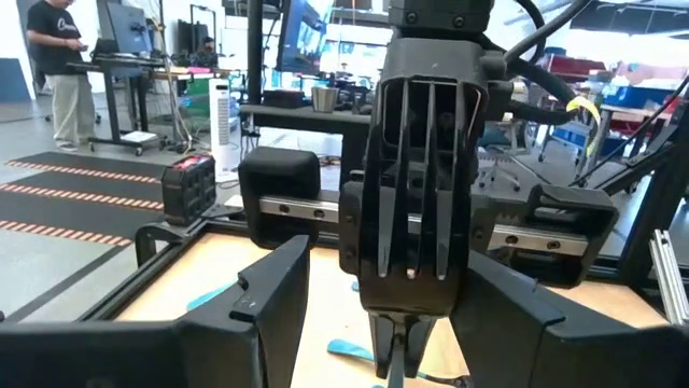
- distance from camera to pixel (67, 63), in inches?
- 125.2 in.
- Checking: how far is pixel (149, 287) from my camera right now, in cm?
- 45.8 cm.
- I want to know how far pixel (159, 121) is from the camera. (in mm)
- 4110 mm.
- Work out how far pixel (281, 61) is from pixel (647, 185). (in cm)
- 89.7 cm.
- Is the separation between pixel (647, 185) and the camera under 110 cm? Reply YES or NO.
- YES.
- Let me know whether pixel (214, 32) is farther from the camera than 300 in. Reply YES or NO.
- NO.
